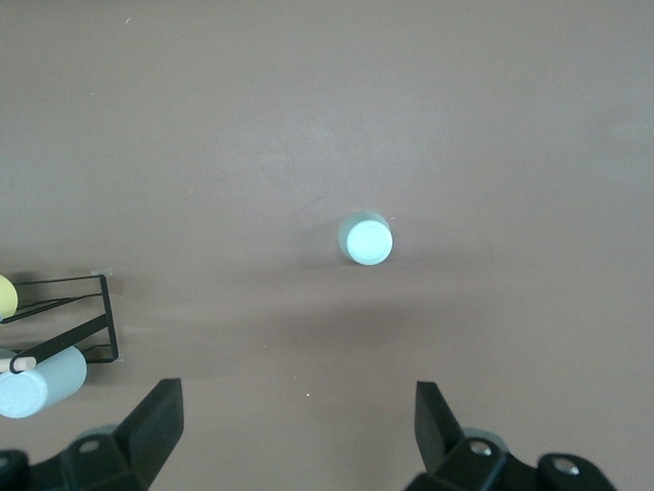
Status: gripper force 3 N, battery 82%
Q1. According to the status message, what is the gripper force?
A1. The gripper force is 3 N.

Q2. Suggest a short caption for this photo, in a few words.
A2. Gripper approaching a pale blue cylinder

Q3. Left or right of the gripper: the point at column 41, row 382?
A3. Left!

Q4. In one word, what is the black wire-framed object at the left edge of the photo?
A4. Rack

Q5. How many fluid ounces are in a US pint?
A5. 16 fluid ounces

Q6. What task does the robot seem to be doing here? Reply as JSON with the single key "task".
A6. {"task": "placing pale blue cup-like objects on a black rack"}

